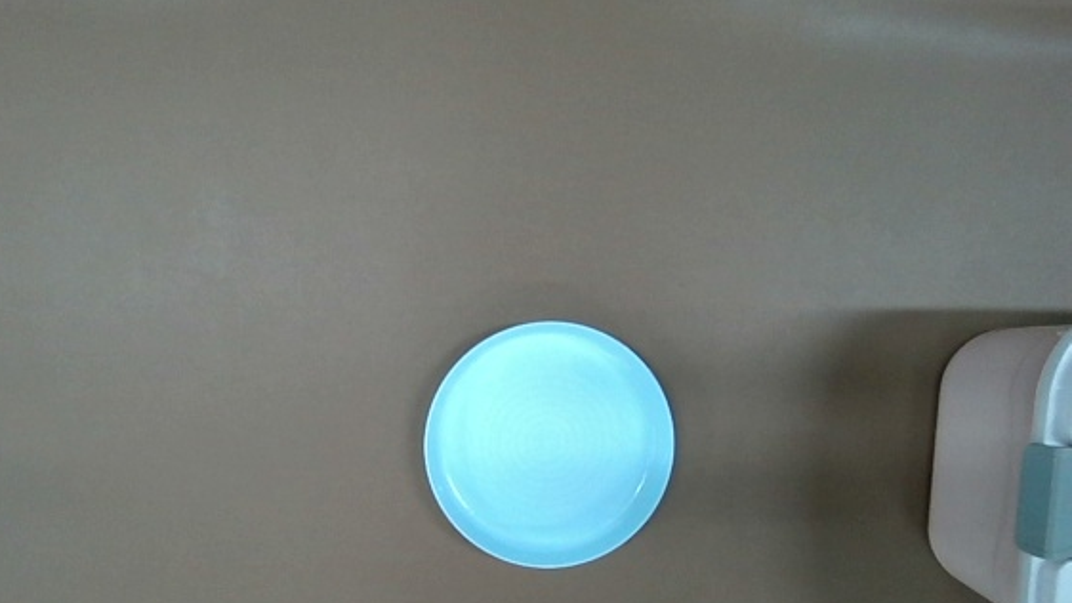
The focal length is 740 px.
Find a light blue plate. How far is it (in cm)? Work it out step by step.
Location: (548, 437)
Opposite edges: (461, 532), (636, 356)
Size in the image = sqrt((636 - 461)**2 + (532 - 356)**2) = 248 px
Actual size ~ 18.7 cm
Depth = focal length * actual size / size in the image = 740 * 18.7 / 248 = 55.8 cm
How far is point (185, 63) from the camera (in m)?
0.54
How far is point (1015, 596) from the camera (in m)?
0.45
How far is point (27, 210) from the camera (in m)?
0.56
